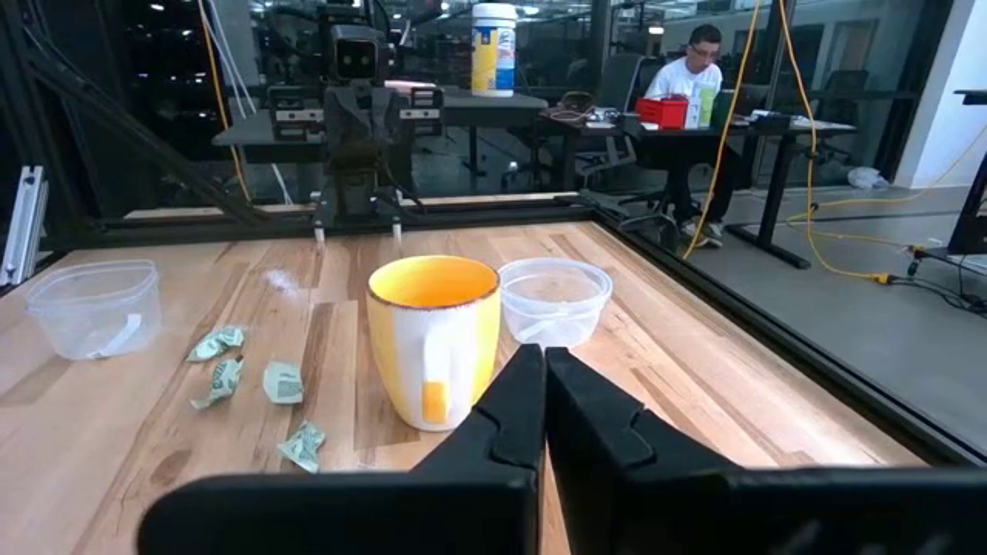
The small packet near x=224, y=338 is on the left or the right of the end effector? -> Relative to the end effector, the small packet near x=224, y=338 falls on the left.
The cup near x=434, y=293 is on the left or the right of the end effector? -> Relative to the end effector, the cup near x=434, y=293 falls on the left.
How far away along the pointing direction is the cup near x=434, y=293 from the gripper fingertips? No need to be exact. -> Ignoring sideways offset, the cup near x=434, y=293 is ahead of the fingertips along the gripper's axis by 23 centimeters.
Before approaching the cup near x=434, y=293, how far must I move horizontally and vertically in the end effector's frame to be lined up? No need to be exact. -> To line the gripper up with the cup near x=434, y=293 in its own frame, it should move 6 centimeters to the left and 8 centimeters down.
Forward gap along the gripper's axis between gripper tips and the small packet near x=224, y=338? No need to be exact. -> The axial distance from the jaws to the small packet near x=224, y=338 is 30 centimeters.
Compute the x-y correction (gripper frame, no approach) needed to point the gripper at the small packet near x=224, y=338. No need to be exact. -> The sideways and vertical offset from the gripper's axis to the small packet near x=224, y=338 is 26 centimeters to the left and 15 centimeters down.
